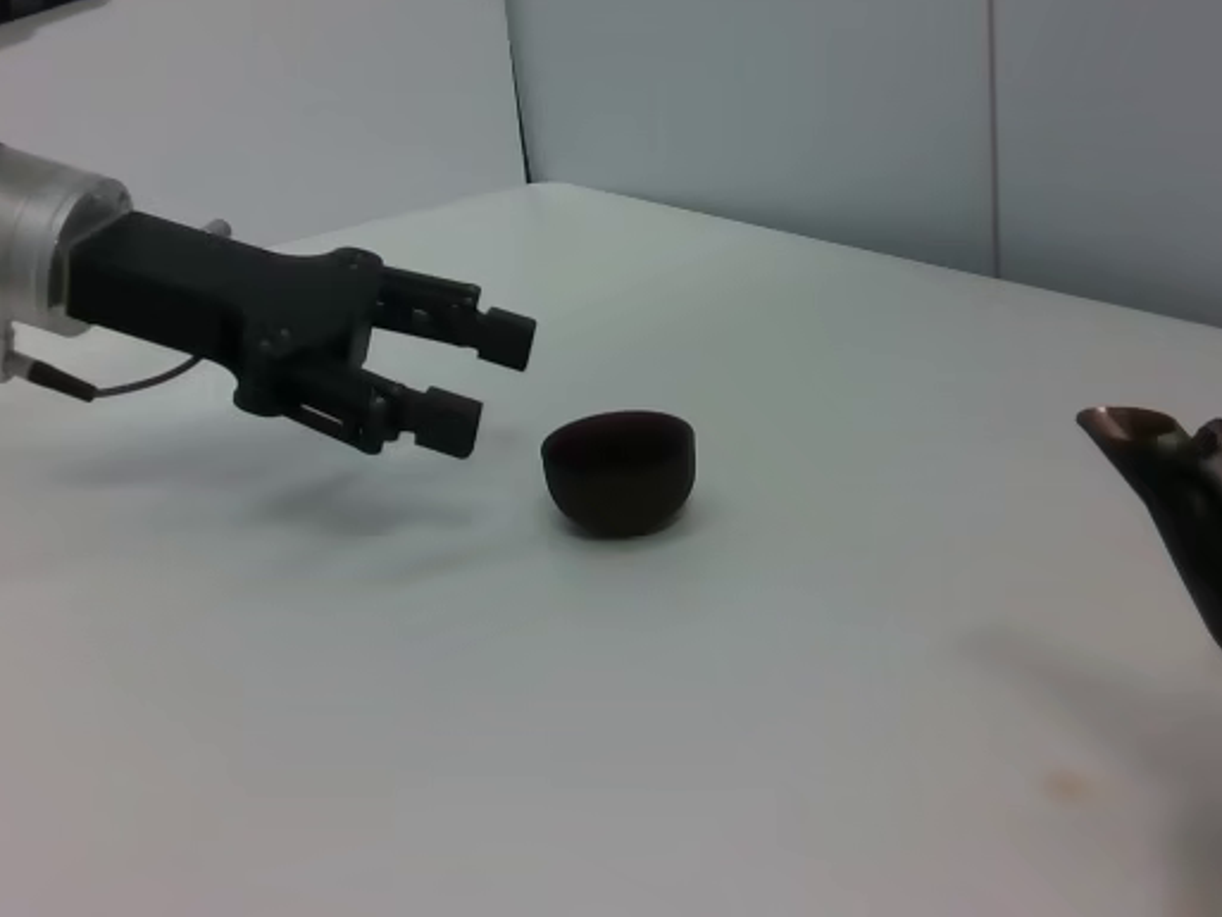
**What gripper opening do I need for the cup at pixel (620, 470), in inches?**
1.9 inches

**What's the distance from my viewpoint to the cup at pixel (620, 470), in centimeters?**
46.0 centimeters

